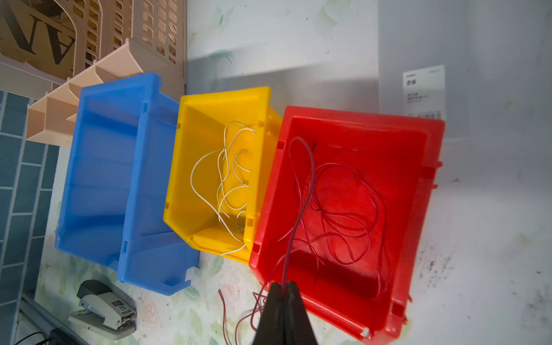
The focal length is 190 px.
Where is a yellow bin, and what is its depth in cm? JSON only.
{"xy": [208, 111], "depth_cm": 24.4}
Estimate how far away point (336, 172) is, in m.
0.230
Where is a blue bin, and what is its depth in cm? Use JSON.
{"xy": [113, 230], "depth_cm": 30.3}
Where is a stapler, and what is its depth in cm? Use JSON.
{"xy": [108, 316], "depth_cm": 33.1}
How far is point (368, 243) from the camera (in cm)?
20.9
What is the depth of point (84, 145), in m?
0.266
